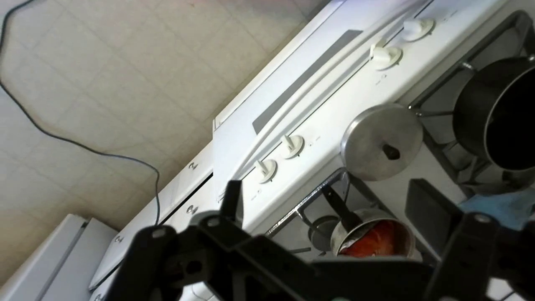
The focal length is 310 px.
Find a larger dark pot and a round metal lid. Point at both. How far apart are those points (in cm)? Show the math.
Larger dark pot: pixel (472, 113), depth ≈ 50.5 cm
Round metal lid: pixel (376, 131), depth ≈ 53.4 cm
Difference in the image plane ≈ 15.0 cm
Depth difference = 53.4 − 50.5 = 2.9 cm
Total distance = √(difference in the image plane² + depth difference²) = √(15.0² + 2.9²) = 15.3 cm
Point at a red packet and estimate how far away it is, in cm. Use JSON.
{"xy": [371, 241], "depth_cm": 56.8}
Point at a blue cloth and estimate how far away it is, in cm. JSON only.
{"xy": [498, 207], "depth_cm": 63.8}
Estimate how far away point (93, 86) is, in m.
1.31
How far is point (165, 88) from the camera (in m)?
1.36
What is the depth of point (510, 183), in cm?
67.6
